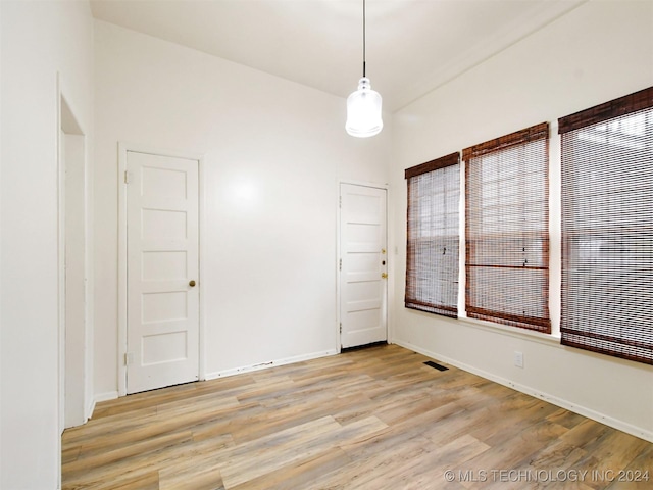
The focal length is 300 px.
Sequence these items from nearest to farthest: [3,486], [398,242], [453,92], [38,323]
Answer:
[3,486] < [38,323] < [453,92] < [398,242]

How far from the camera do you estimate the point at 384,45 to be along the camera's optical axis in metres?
2.95

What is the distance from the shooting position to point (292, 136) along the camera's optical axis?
3525mm

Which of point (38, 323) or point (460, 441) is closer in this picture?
point (38, 323)

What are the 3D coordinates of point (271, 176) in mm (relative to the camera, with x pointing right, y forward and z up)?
(-610, 3387, 769)

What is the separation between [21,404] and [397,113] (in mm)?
4424

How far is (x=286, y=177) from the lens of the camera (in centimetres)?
347

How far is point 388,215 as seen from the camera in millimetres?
4234

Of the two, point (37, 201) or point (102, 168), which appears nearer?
point (37, 201)

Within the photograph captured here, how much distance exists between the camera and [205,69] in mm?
3061

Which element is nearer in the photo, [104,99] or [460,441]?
[460,441]

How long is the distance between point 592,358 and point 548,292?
55 centimetres

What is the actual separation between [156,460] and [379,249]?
3.15 m

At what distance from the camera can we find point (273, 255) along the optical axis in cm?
340

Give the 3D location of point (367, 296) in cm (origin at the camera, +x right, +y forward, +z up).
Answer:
(55, 406, -69)

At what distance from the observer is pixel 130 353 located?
2.69 metres

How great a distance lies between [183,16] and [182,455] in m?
3.35

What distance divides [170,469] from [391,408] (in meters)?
1.60

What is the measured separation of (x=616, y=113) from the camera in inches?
84.8

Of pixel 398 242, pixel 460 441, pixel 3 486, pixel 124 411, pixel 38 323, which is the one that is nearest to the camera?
pixel 3 486

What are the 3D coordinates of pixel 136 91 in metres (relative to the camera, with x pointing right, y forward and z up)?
(-1.73, 2.75, 1.39)

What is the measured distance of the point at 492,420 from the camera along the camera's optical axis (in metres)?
2.29

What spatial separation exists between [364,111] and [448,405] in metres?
2.40
